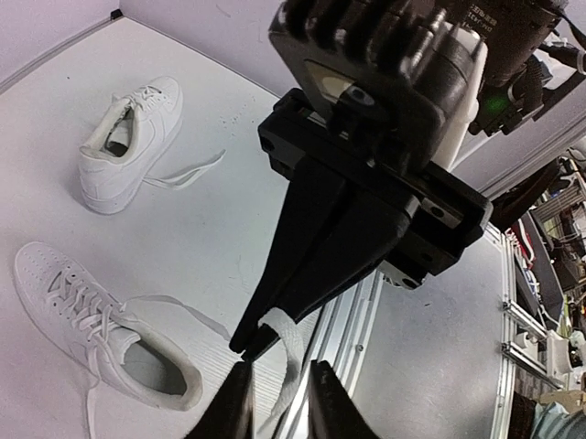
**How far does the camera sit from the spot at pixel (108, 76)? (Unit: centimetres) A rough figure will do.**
approximately 50 centimetres

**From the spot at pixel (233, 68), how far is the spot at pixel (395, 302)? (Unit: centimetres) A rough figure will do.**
approximately 61 centimetres

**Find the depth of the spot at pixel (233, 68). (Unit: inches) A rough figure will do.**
approximately 26 inches

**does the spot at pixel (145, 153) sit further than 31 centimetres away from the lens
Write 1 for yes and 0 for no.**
1

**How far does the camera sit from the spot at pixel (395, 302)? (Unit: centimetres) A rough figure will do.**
approximately 52 centimetres

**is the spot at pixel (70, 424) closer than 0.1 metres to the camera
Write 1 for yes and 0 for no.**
0

